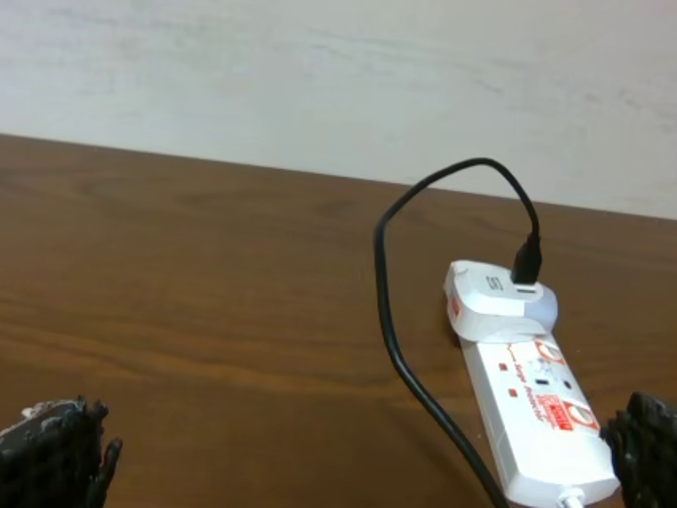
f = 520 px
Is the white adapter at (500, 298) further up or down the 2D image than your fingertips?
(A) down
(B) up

(B)

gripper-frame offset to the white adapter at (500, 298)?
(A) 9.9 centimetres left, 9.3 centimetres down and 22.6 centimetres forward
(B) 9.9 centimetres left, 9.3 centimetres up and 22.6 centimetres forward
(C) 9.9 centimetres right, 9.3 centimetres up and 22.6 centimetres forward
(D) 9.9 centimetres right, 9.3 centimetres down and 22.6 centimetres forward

(D)

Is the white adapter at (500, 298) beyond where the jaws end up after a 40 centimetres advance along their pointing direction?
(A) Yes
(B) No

(B)

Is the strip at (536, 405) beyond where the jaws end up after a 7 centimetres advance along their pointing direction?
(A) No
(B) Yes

(B)

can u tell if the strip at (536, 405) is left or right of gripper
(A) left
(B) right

(B)

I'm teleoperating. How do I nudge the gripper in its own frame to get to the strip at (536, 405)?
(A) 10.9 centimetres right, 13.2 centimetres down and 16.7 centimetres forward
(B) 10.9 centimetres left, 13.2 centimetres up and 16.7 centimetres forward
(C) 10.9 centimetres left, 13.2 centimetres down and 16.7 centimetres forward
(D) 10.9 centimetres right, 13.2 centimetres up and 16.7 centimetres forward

(A)

